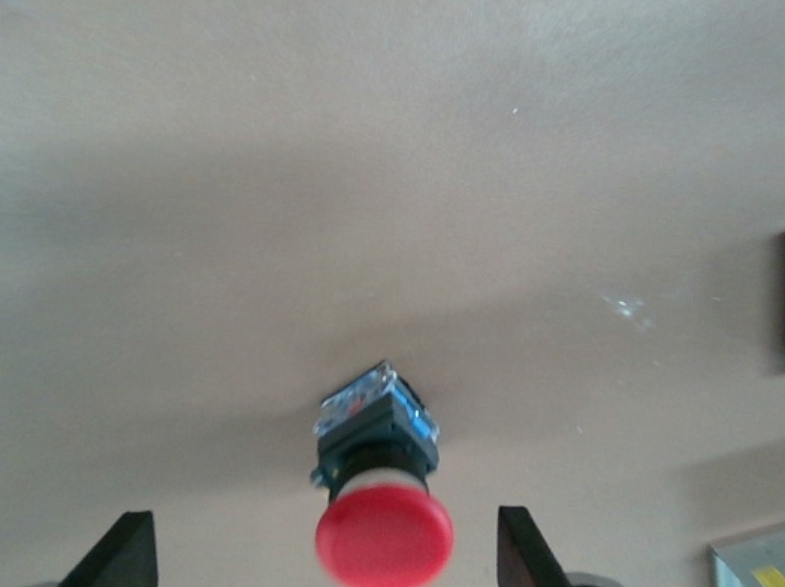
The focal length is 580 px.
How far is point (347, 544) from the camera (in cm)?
16.0
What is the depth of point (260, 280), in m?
0.207
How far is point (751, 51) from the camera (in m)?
0.193
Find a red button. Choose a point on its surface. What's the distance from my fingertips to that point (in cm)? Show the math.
Where the fingertips would meet: at (330, 522), depth ~ 16.4 cm
Red button: at (383, 536), depth ~ 15.9 cm
Forward = object depth - fingertip depth = 15.9 - 16.4 = -0.5 cm
Right of the fingertips ~ 1.5 cm
Down from the fingertips ~ 0.2 cm
Distance = sqrt(forward**2 + right**2 + down**2) = sqrt((-0.5)**2 + 1.5**2 + 0.2**2) = 1.6 cm
